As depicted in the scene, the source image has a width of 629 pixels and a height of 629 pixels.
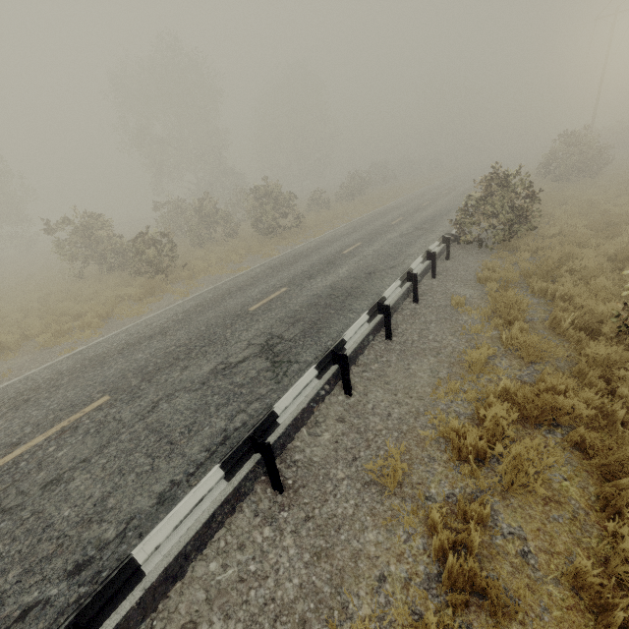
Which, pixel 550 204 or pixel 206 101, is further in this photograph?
pixel 206 101

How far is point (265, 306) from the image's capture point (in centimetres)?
927

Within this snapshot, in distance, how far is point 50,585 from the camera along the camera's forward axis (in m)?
3.28

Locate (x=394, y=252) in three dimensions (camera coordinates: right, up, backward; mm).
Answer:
(3202, 2494, -12570)

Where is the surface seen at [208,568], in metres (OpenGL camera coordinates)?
(-1.13, -2.72, -3.36)

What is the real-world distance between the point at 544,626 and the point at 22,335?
49.7ft

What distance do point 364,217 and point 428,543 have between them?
2064cm

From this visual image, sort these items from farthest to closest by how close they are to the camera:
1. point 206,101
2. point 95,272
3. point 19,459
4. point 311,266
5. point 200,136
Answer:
point 200,136, point 206,101, point 95,272, point 311,266, point 19,459

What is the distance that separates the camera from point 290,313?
28.1 feet

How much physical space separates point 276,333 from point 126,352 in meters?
3.88

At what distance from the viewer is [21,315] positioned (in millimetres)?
12344

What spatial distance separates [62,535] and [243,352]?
3982mm

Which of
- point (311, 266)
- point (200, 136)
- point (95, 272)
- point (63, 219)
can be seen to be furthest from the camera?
point (200, 136)

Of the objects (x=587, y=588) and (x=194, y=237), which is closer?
(x=587, y=588)

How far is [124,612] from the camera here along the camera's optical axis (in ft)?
9.88

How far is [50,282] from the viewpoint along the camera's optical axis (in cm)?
1758

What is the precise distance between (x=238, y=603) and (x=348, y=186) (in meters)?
32.5

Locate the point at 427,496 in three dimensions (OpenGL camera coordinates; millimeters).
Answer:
(1336, -2165, -3734)

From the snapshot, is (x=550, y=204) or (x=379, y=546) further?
(x=550, y=204)

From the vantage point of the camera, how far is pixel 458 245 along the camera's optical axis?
1284 centimetres
